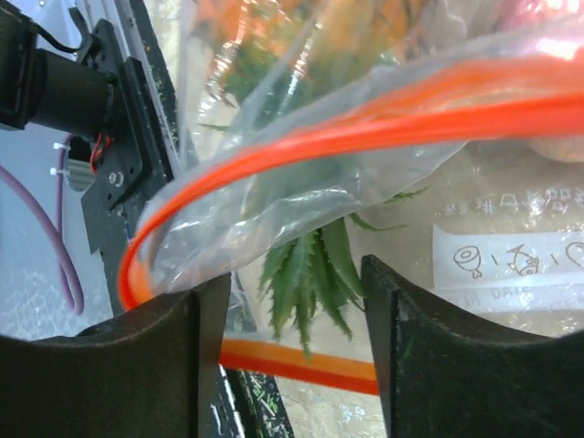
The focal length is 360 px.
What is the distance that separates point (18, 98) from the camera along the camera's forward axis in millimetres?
265

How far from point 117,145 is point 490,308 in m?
0.317

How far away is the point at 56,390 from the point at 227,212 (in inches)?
2.69

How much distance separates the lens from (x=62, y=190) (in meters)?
0.401

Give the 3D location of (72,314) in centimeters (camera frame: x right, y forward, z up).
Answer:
(-23.3, 36.5, -9.3)

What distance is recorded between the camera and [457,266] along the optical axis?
15.7cm

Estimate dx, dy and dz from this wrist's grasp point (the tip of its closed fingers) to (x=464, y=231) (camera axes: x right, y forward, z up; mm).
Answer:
(74, 7, 13)

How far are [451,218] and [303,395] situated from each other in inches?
4.91

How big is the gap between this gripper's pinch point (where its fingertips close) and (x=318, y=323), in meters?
0.062

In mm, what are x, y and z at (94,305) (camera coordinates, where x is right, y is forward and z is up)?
(-193, 337, -77)

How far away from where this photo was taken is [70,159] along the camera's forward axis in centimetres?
38.9

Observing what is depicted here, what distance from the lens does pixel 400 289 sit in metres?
0.101

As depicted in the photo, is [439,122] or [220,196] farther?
[220,196]

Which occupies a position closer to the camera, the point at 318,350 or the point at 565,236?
the point at 565,236

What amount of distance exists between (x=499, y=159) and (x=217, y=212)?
11.9 centimetres

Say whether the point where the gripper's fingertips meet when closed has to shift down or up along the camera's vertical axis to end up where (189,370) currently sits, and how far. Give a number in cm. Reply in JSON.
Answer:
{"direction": "down", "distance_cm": 2.2}

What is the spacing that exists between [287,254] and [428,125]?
0.069m

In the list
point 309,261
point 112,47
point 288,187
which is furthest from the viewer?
point 112,47

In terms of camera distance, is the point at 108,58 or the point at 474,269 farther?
the point at 108,58

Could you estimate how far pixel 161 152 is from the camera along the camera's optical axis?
0.983 ft

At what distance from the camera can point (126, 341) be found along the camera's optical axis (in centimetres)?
6.1

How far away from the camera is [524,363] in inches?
1.80

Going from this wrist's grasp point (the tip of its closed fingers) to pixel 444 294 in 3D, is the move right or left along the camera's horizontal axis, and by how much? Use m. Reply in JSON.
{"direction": "right", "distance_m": 0.067}

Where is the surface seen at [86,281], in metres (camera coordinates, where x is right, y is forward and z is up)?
(-0.210, 0.351, -0.057)

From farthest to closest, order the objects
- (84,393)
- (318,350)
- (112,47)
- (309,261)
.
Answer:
(112,47) > (318,350) > (309,261) > (84,393)

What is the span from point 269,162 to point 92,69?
30.9 centimetres

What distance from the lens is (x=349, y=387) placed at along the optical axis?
0.587 ft
